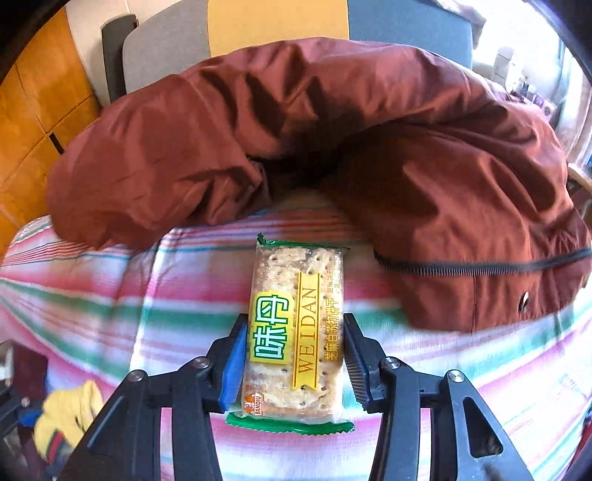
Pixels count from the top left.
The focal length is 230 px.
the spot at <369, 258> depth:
13.9 centimeters
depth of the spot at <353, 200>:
13.5 centimeters
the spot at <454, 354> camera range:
10.7 centimeters
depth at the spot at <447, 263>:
10.3 centimeters
